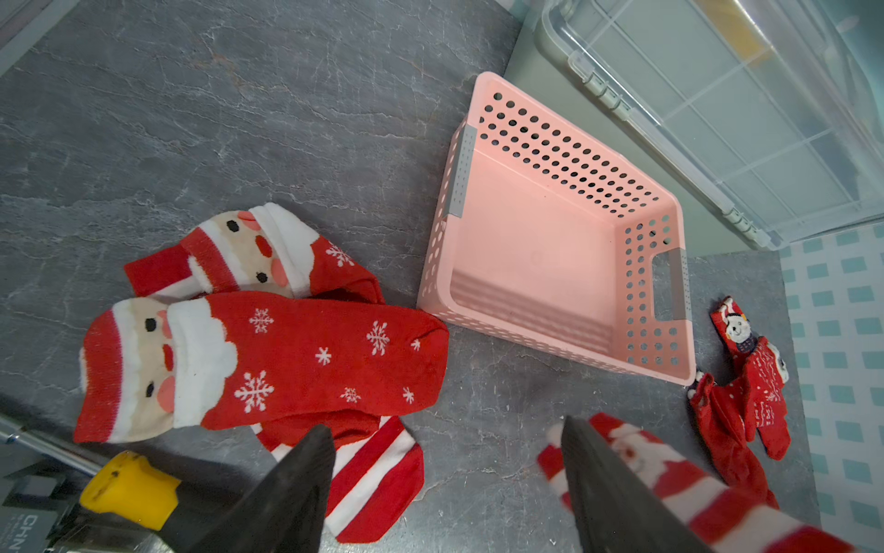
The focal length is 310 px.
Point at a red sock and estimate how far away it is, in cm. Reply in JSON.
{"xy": [716, 413], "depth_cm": 44.1}
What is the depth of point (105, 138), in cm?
21.4
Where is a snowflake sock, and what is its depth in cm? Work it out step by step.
Pixel: (256, 248)
Edges: (254, 207), (254, 290)
Size in the image = 290 - 207 = 83 px
Physical size: about 5.6 cm
Distance = focal length * physical size / size in the image = 310 * 5.6 / 83 = 20.9 cm
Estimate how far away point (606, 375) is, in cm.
37.2
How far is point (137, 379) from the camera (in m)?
0.186
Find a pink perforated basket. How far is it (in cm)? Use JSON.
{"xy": [554, 223], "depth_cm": 38.3}
